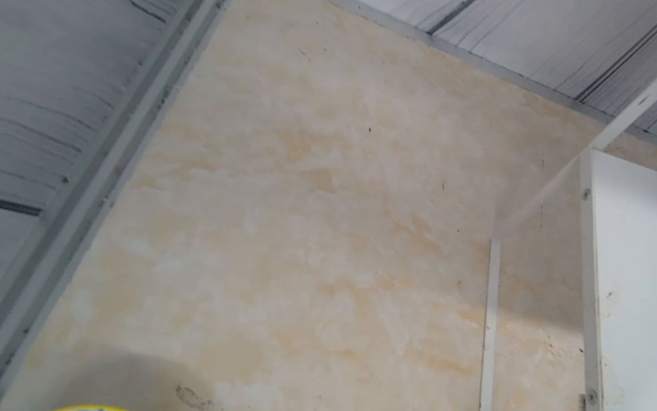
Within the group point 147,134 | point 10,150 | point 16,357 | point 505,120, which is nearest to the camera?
point 16,357

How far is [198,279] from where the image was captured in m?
0.354

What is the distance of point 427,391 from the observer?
31.5 centimetres

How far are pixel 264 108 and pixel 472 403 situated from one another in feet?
1.138

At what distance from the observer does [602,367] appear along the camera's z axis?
0.176 metres

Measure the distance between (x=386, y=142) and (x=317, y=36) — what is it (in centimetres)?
14.9

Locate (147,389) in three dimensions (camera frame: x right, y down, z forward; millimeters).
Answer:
(-134, 134, 315)

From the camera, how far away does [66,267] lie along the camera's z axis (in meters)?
0.358

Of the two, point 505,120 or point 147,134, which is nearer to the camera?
point 147,134

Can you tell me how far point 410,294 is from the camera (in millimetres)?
353

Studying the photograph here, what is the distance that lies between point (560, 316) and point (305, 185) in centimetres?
29.6

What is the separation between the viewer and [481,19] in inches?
17.31

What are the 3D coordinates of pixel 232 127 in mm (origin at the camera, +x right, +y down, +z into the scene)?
(-88, -69, 423)

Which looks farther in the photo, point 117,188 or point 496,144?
point 496,144

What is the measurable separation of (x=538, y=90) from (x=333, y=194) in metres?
0.315

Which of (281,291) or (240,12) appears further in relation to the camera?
(240,12)

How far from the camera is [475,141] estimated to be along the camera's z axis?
1.434 feet

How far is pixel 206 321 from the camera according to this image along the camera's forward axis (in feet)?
1.111

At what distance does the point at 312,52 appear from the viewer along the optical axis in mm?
473

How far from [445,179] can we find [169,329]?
0.295m

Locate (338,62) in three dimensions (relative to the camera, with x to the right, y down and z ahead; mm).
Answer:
(18, -152, 470)

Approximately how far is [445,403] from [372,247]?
0.155 metres

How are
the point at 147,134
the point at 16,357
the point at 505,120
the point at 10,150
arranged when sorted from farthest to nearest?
the point at 505,120 > the point at 147,134 > the point at 10,150 > the point at 16,357
